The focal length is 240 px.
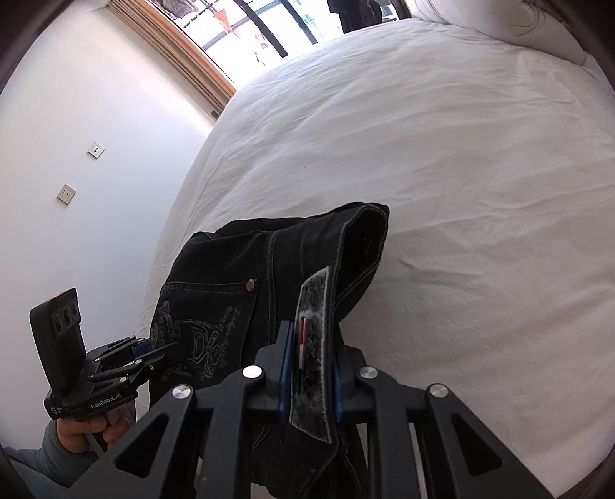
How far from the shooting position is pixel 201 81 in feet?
5.07

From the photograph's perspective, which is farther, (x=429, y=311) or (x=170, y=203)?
(x=170, y=203)

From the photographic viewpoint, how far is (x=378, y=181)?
24.8cm

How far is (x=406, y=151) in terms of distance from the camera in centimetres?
25.1

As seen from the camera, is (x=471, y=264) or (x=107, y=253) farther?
(x=107, y=253)

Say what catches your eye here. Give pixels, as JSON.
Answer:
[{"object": "jeans", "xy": [269, 269]}]

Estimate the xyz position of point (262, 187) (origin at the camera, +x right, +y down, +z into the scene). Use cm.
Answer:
(-7.1, -11.9, 34.8)

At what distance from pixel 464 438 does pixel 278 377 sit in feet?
0.22

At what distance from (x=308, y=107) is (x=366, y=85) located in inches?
5.39

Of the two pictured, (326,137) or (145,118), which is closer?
(326,137)

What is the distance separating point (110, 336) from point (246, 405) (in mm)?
1264

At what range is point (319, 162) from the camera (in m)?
0.31

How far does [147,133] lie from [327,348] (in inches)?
72.18

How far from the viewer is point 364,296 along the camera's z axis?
19.9 cm

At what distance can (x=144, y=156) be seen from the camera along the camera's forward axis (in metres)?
1.16

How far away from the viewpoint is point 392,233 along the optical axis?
0.21 m

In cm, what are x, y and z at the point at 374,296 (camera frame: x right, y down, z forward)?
(5.6, 2.7, 19.5)

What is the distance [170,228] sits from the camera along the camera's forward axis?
46.6 centimetres
